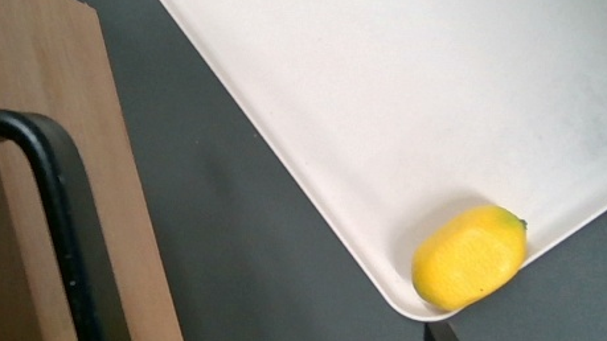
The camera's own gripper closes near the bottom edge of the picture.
Question: Quick one: depth of the handle at (72, 224)? Roughly is fine.
Answer: 5 inches.

Question: Which way to the handle at (72, 224) from the tool tip, left or right?
Answer: Left.

